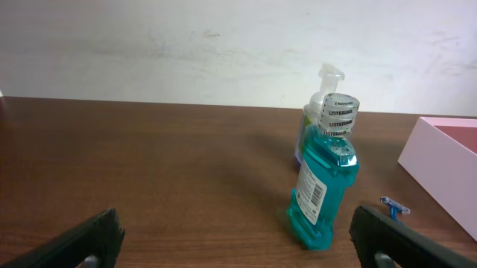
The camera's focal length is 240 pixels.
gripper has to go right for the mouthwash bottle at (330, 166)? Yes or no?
Yes.

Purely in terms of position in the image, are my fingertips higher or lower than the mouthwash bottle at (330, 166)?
The fingertips are lower in the image.

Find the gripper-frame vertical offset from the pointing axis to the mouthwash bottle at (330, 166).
Shift 5.4 cm down.

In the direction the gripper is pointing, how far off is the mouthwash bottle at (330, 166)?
Around 11.9 cm to go.

